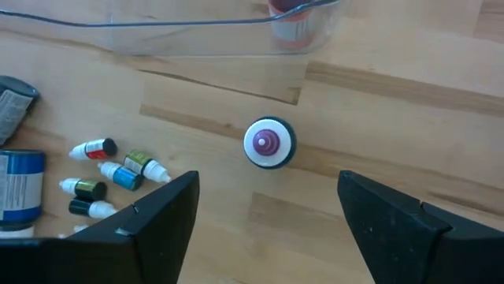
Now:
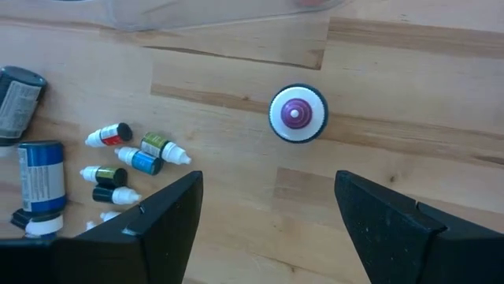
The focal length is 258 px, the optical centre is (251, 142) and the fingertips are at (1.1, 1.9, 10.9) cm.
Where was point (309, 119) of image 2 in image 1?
[277, 148]
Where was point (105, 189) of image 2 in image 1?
[82, 202]
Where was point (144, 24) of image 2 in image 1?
[141, 49]
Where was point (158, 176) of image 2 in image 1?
[138, 192]
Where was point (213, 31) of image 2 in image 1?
[204, 62]
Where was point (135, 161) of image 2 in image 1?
[117, 176]
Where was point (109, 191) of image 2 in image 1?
[87, 204]
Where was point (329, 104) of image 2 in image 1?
[299, 136]
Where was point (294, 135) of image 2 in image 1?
[264, 161]
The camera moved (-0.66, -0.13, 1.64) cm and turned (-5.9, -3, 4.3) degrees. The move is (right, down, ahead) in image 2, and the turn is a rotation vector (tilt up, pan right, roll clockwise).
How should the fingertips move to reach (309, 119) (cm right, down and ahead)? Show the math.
In image 1: (277, 148)
Lens distortion: small
Without the rotation = (277, 148) rotated by (5.9, 3, -4.3) degrees = (290, 119)
Shift in x = 290 - 309 = -19 px
Pixels from centre = 290 - 251 = 39 px
Depth = (focal length × move right - pixels from centre × move ahead) / shift = (258 × (-0.66) - 39 × 1.64) / (-19) = (-170.28 - 63.96) / (-19) = -234.24 / (-19) = 12.3 cm
Right of the camera = (x - centre x) × depth / focal length = (309 - 251) × 12.3 / 258 = 2.8 cm
Down from the camera = (y - centre y) × depth / focal length = (119 - 142) × 12.3 / 258 = -1.1 cm
From the fingertips = (right, down, depth) - fingertips = (2.8, -1.1, 12.3) - (1.1, 1.9, 10.9) = (1.7, -3.0, 1.4) cm
Between the fingers? no
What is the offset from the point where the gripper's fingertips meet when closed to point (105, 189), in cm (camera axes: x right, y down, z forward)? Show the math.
In image 1: (82, 202)
Lens distortion: small
Without the rotation = (82, 202) rotated by (5.9, 3, -4.3) degrees = (108, 184)
Shift in y = 184 - 189 = -5 px, too small to triangulate
Estimated depth ≈ 25.4 cm
Right of the camera ≈ -14.6 cm
Down from the camera ≈ 4.7 cm
From the fingertips = (right, down, depth) - fingertips = (-14.6, 4.7, 25.4) - (1.1, 1.9, 10.9) = (-15.7, 2.8, 14.5) cm
Between the fingers? no
